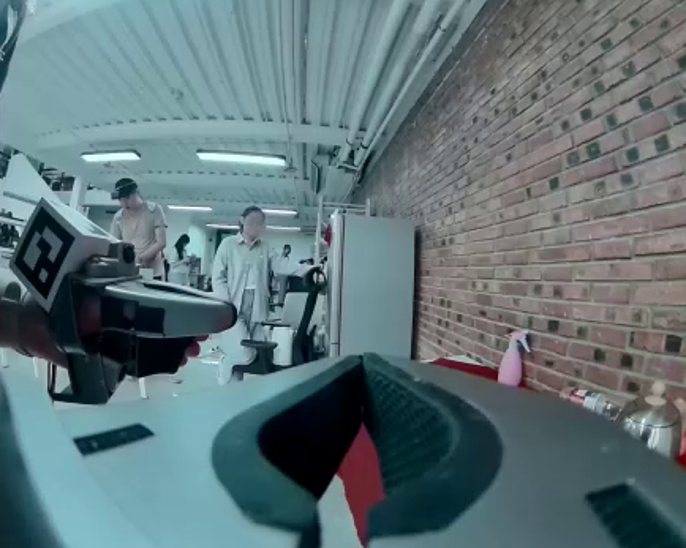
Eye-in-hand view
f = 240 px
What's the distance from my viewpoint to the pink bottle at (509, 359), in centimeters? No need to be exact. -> Approximately 72 cm.
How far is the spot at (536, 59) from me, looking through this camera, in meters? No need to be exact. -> Approximately 0.51 m.
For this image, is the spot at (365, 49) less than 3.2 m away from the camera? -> Yes.
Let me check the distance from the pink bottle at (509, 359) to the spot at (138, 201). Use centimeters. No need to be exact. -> Approximately 269 cm.
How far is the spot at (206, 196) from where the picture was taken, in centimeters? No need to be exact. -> Approximately 429 cm.
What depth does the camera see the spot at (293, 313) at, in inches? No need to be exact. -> Approximately 95 in.
